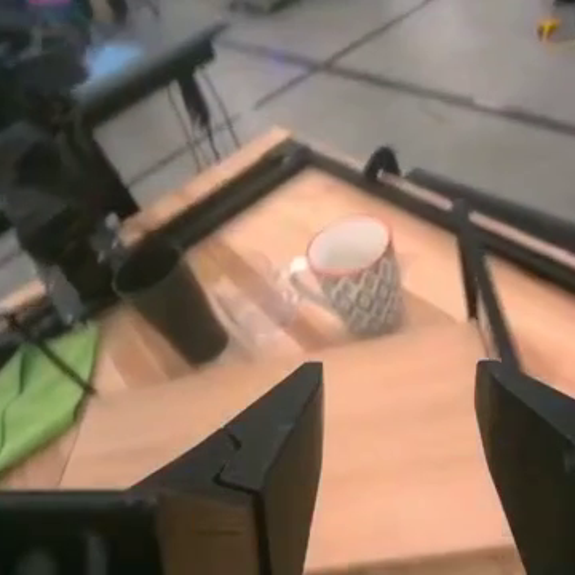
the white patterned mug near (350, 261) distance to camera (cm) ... 50
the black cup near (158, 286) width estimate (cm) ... 6
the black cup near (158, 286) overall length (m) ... 0.15
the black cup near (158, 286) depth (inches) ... 20
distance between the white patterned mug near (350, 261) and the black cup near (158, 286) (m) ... 0.19
